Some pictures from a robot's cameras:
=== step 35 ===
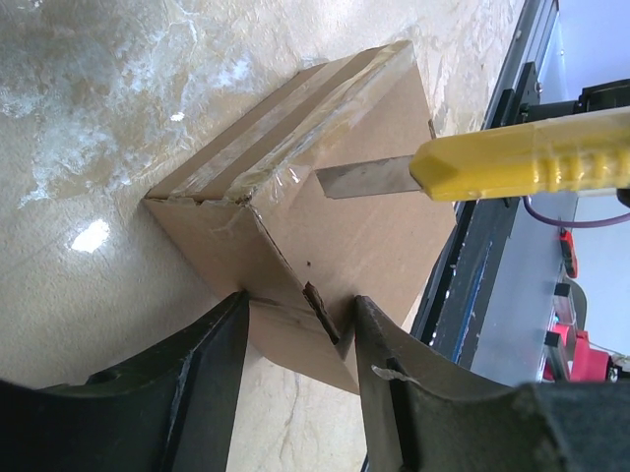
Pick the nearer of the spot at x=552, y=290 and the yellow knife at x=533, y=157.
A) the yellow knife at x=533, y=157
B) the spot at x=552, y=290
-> A) the yellow knife at x=533, y=157
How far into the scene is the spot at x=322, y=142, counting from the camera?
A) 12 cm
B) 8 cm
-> A) 12 cm
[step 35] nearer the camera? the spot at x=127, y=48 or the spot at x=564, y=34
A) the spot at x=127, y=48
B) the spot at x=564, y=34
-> A) the spot at x=127, y=48
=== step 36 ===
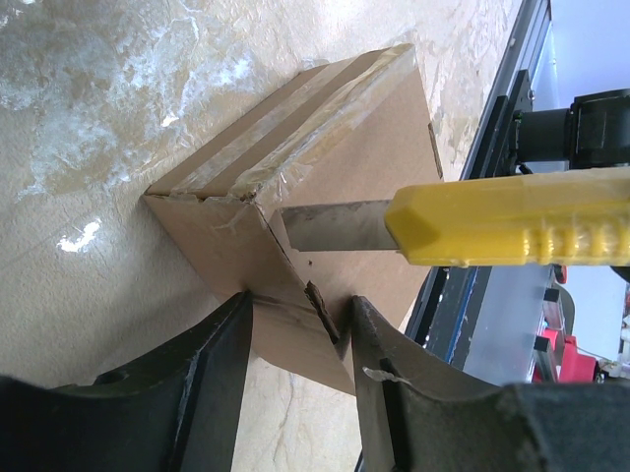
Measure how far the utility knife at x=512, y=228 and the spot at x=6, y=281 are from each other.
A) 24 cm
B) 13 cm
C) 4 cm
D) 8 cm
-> B) 13 cm
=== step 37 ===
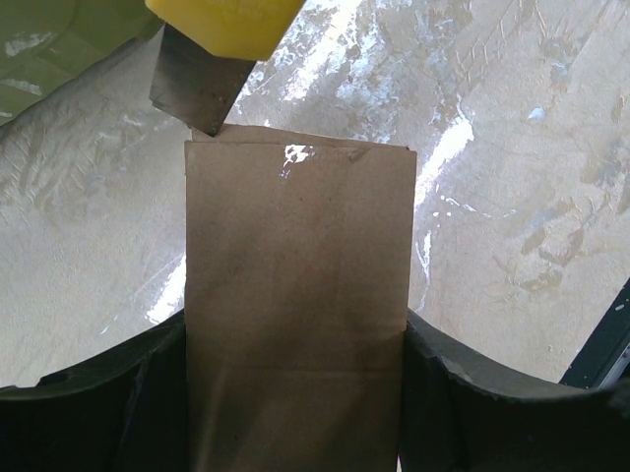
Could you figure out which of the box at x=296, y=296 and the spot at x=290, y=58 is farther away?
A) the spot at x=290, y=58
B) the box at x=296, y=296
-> A) the spot at x=290, y=58
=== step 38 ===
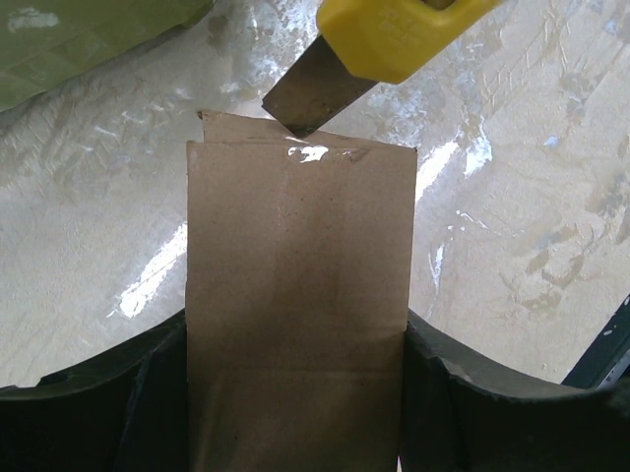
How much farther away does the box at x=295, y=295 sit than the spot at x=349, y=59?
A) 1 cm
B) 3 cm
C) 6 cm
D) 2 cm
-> B) 3 cm
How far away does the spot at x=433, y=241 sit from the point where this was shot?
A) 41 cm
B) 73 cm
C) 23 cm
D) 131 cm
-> C) 23 cm
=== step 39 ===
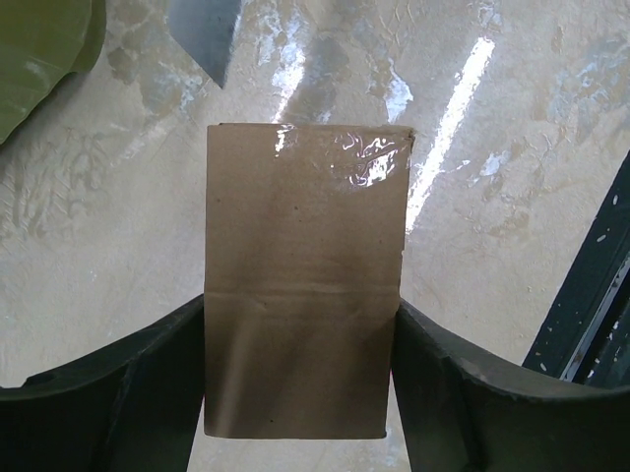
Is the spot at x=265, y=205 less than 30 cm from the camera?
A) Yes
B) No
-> A) Yes
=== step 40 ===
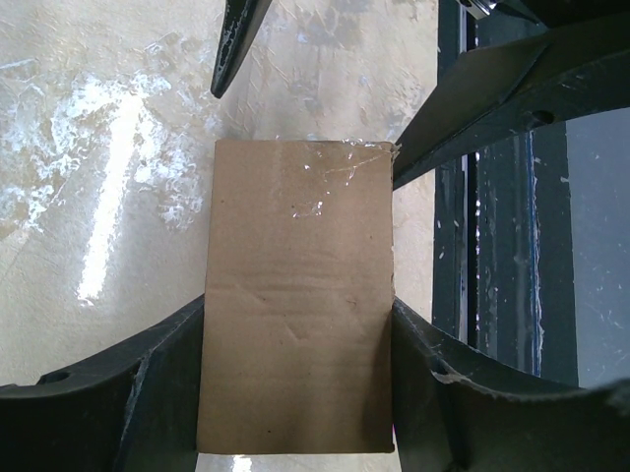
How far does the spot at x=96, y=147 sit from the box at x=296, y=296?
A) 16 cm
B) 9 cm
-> A) 16 cm
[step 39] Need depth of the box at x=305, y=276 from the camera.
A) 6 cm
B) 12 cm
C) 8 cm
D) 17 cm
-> B) 12 cm
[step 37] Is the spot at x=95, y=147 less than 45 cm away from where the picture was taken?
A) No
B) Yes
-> B) Yes
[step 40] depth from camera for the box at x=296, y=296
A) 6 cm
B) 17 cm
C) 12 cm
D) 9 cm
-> C) 12 cm
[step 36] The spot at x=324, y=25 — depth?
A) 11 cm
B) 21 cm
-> B) 21 cm
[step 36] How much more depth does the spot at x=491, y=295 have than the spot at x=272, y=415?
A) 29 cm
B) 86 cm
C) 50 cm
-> A) 29 cm
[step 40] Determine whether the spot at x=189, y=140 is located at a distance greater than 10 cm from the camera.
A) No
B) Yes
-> B) Yes
